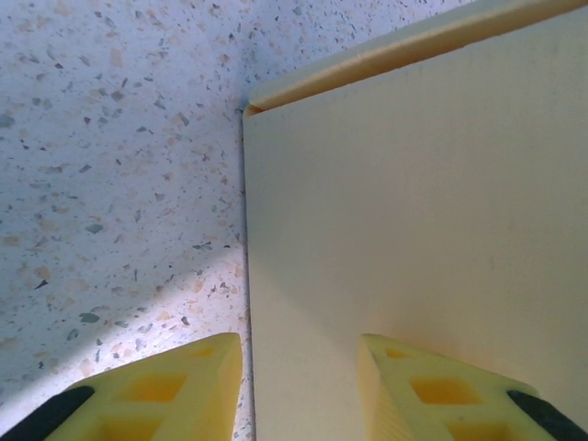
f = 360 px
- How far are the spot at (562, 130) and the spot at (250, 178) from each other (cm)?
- Around 9.3 cm.
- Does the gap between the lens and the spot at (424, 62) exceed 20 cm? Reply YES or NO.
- NO.
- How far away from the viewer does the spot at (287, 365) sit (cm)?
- Around 12.2 cm.
